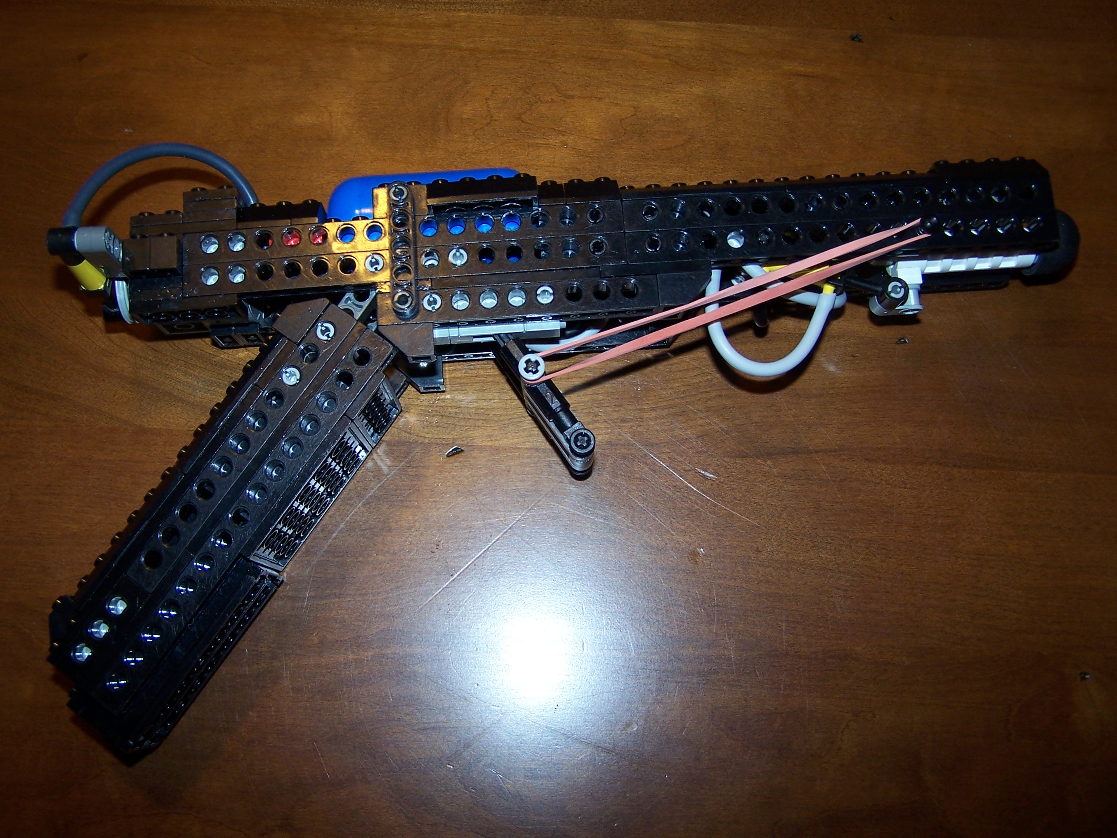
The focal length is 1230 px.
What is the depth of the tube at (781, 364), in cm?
36.2
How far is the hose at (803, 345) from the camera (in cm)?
36.2
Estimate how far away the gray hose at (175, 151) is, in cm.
38.1
